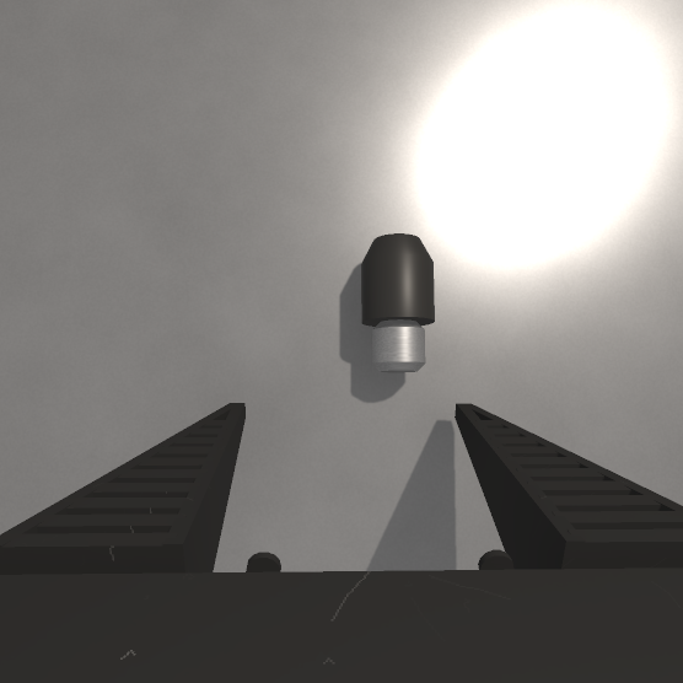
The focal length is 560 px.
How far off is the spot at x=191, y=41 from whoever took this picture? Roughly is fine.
0.18 metres
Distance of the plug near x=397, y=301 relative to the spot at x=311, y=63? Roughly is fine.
0.09 metres
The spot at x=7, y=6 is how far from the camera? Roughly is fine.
0.18 metres
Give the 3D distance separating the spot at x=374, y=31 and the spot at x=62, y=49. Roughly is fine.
0.10 metres
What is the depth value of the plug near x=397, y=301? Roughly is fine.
0.15 metres
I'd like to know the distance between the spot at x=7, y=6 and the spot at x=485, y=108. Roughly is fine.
0.15 metres
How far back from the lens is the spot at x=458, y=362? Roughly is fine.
0.17 metres
